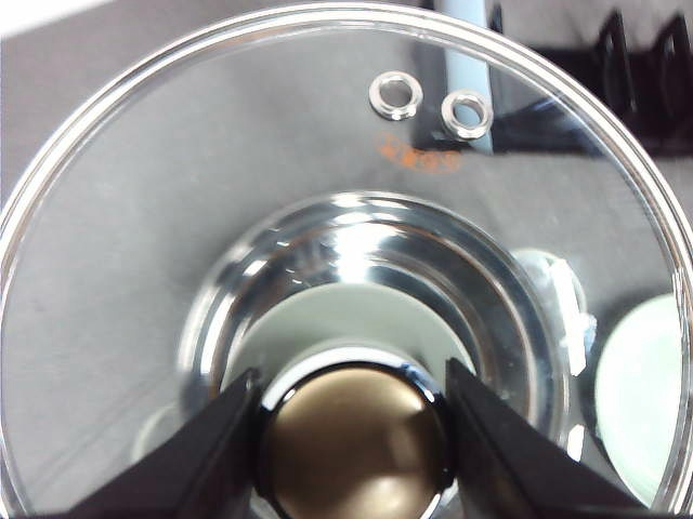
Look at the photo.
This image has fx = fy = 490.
the point at column 587, row 435 distance from lens: 0.435 m
sensor-to-point at column 507, row 68 distance: 0.168 m
range to the point at column 415, row 211: 0.331 m
